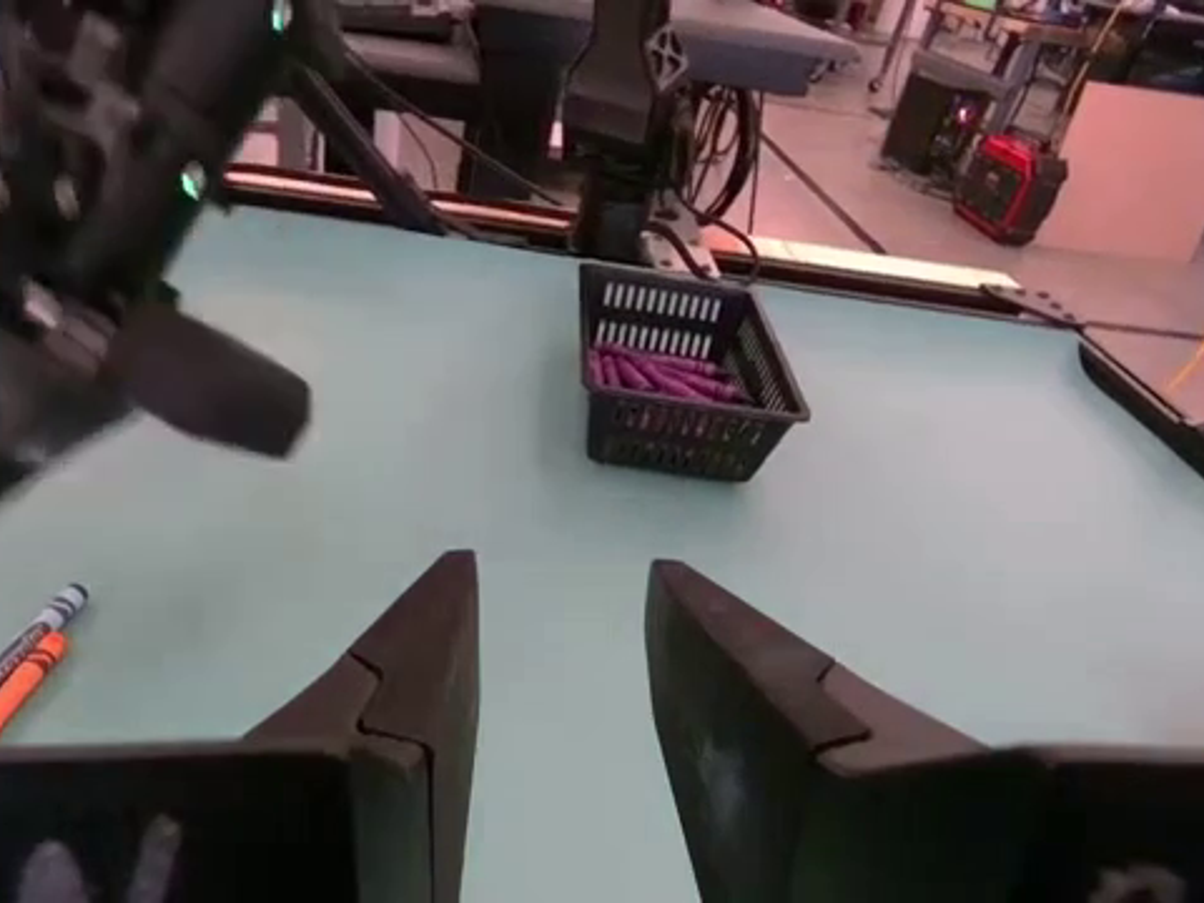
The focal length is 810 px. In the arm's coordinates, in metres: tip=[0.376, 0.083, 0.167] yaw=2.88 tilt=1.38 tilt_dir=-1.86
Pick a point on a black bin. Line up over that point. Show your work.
Black bin: pixel (691, 374)
Going straight down, the gripper lands: below the image
Gap right in the image ~ 0.124 m
Gap up in the image ~ 0.362 m
Image right, in the arm's axes = (cos(yaw), sin(yaw)) = (cos(2.88), sin(2.88)) = (-0.966, 0.259)
Image up, in the arm's axes = (-sin(yaw), cos(yaw)) = (-0.259, -0.966)
Move = gap right * image right + gap up * image up = 0.124 * (-0.966, 0.259) + 0.362 * (-0.259, -0.966) = (-0.214, -0.318) m
Target = tip + move = (0.376, 0.083) + (-0.214, -0.318) = (0.162, -0.235) m
Distance to move = sqrt((-0.214)**2 + (-0.318)**2) = 0.383 m
Already lined up (within 0.02 m)? 0.383 >= 0.02, so no
